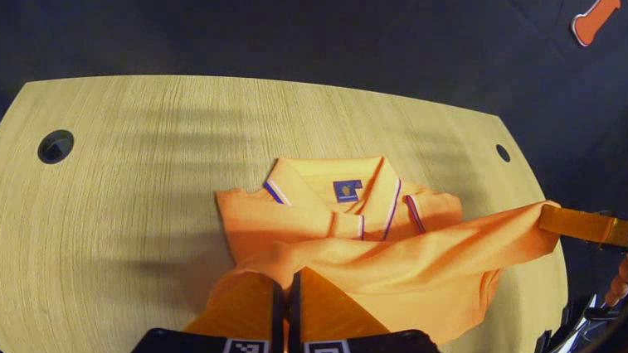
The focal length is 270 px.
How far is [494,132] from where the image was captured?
58.4cm

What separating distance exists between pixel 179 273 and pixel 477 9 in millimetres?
534

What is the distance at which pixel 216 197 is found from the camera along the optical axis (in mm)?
276

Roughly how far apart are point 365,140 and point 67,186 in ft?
1.366

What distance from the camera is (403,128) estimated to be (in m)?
0.440

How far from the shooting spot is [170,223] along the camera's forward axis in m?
0.243

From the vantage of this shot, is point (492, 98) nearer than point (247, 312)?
No

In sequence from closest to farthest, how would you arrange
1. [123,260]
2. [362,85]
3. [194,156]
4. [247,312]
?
[247,312]
[123,260]
[194,156]
[362,85]

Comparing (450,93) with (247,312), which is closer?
(247,312)

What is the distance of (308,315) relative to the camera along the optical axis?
0.319 ft

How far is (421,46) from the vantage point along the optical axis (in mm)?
344

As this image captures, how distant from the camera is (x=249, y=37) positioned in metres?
0.302

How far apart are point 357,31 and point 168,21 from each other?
0.837ft

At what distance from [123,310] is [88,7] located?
40.5 cm

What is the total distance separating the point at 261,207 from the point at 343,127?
0.197 metres

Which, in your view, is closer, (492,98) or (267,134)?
(267,134)

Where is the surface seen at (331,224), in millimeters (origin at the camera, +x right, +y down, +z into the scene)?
(20, 61, 292)

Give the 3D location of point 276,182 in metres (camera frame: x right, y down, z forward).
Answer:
(-0.042, 0.008, 0.297)

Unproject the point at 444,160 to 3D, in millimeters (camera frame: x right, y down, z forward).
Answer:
(236, -29, 438)

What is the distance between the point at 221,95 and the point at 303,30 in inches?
6.25

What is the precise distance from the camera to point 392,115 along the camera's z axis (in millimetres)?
448

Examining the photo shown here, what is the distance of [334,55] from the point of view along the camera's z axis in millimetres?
359

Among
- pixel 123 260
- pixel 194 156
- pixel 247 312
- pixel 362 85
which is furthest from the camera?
pixel 362 85
